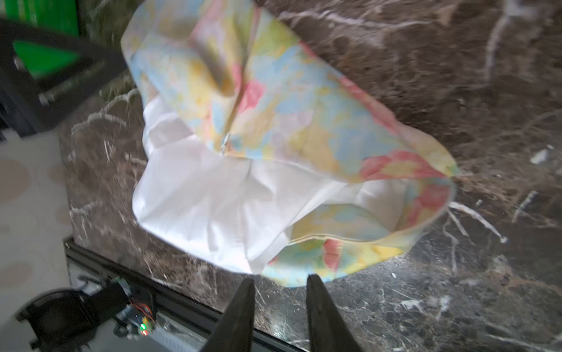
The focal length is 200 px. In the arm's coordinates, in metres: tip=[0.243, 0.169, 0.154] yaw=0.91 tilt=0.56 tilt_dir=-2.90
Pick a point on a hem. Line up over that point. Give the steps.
Hem: at (304, 165)
Where the gripper would land: (335, 206)
Gap right in the picture ~ -0.011 m
Gap up in the picture ~ 0.050 m
Picture right, in the arm's axes = (cos(yaw), sin(yaw)) = (cos(0.91), sin(0.91)) = (0.614, 0.790)
Picture up, in the arm's axes = (-sin(yaw), cos(yaw)) = (-0.790, 0.614)
Move = gap right * picture right + gap up * picture up = -0.011 * (0.614, 0.790) + 0.050 * (-0.790, 0.614) = (-0.046, 0.022) m
Goal = tip + move = (0.243, 0.169) + (-0.046, 0.022) = (0.197, 0.191) m
Length of the move = sqrt((-0.046)**2 + 0.022**2) = 0.051 m
Lined up already (within 0.02 m)? 0.051 >= 0.02, so no
